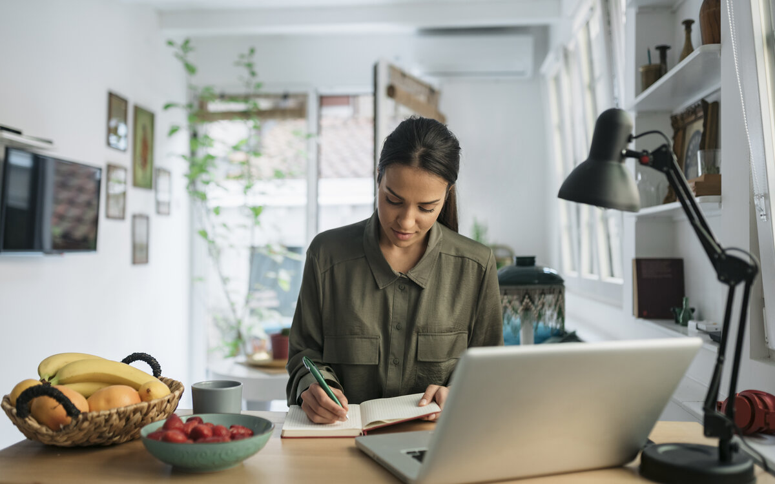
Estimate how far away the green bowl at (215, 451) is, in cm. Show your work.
Endpoints: (139, 436), (273, 430)
Physical size: about 18.4 cm
Size in the image = sqrt((273 - 139)^2 + (436 - 430)^2) = 134 px
Focal length: about 640 px
Depth = focal length * physical size / size in the image = 640 * 18.4 / 134 = 87.9 cm
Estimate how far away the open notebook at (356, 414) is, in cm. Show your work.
Endpoints: (283, 425), (440, 409)
Physical size: about 29.0 cm
Size in the image = sqrt((440 - 283)^2 + (425 - 409)^2) = 158 px
Depth = focal length * physical size / size in the image = 640 * 29.0 / 158 = 117.5 cm
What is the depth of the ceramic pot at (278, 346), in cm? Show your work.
Endpoints: (279, 332), (279, 360)
Physical size: about 13.8 cm
Size in the image = 360 - 332 = 28 px
Depth = focal length * physical size / size in the image = 640 * 13.8 / 28 = 315.4 cm
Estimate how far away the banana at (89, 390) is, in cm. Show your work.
Endpoints: (64, 384), (110, 384)
Physical size: about 7.9 cm
Size in the image = 110 - 64 = 46 px
Depth = focal length * physical size / size in the image = 640 * 7.9 / 46 = 109.9 cm
